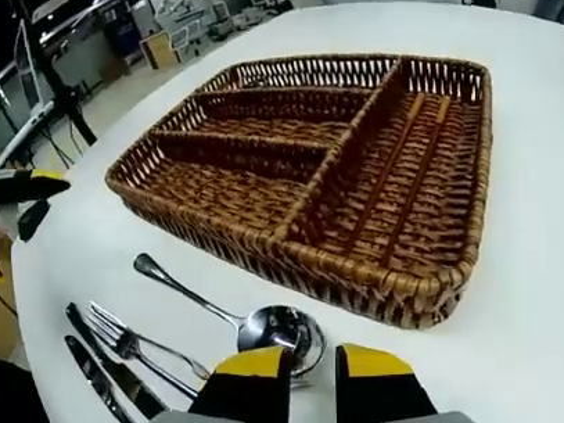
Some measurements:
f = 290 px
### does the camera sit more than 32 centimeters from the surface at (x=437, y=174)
No

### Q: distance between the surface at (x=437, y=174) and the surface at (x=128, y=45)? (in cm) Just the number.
676.2

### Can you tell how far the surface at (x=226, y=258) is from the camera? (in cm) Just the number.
21.5

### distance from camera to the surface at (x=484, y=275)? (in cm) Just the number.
14.4

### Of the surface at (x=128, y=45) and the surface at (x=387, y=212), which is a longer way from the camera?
surface at (x=128, y=45)

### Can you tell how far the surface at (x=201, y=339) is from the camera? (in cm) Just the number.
18.1

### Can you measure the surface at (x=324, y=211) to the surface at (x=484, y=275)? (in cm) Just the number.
11.2

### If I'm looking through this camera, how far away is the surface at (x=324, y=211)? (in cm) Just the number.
19.0

